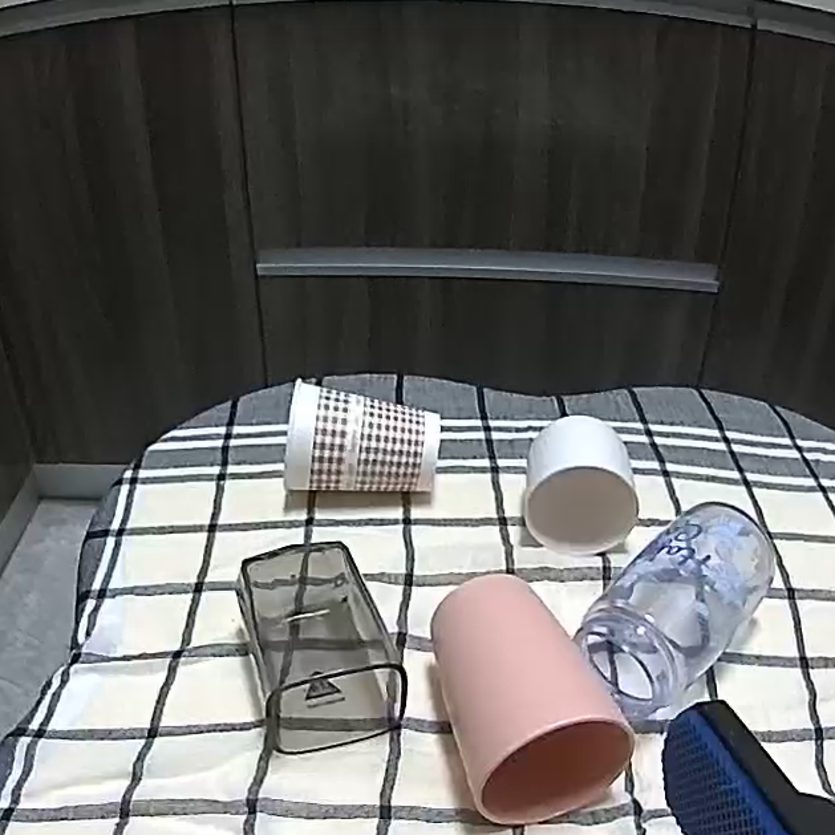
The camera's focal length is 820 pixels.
the plain white cup @ <583, 495> z distance from camera: 456 millimetres
the pink cup @ <538, 729> width (real): 67 millimetres
